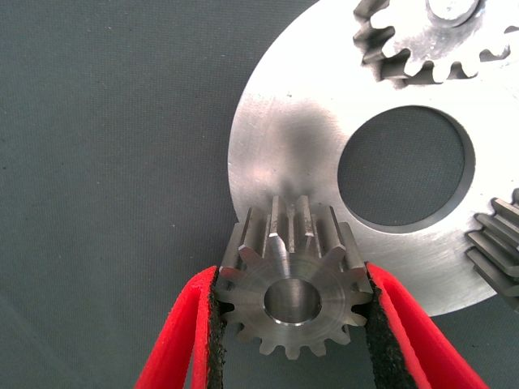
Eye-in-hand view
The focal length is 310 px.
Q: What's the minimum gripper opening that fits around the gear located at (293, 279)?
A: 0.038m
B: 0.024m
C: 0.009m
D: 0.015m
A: A
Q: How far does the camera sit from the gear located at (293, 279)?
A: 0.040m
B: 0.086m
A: B
